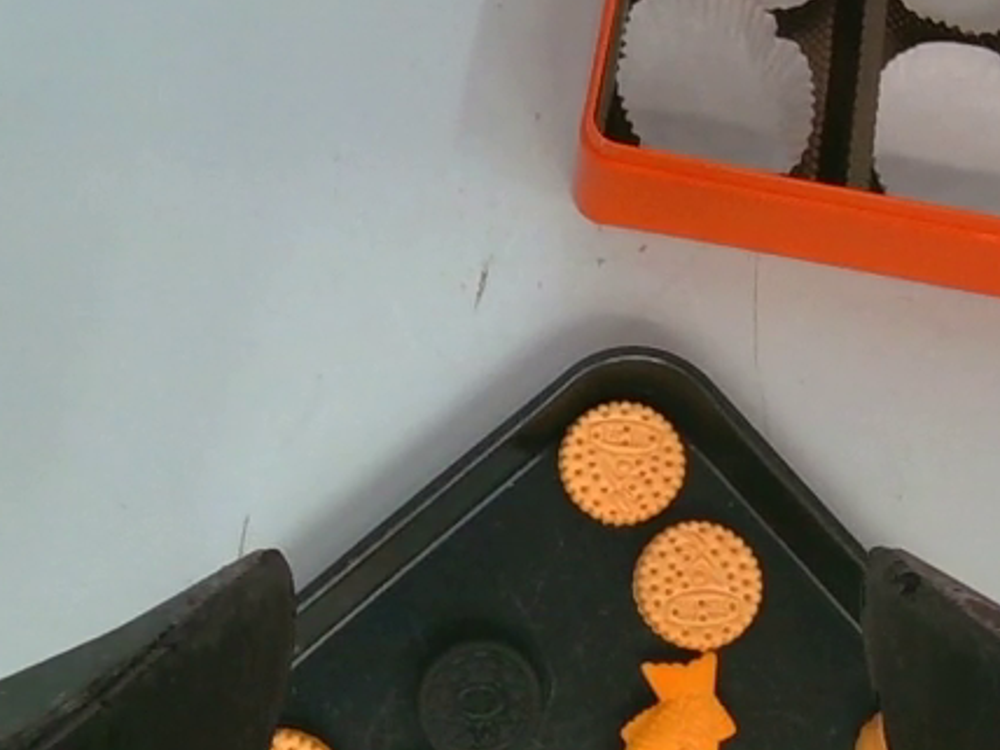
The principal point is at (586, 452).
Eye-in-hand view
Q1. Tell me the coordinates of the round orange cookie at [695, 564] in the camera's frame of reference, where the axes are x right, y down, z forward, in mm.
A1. 41, 43, 382

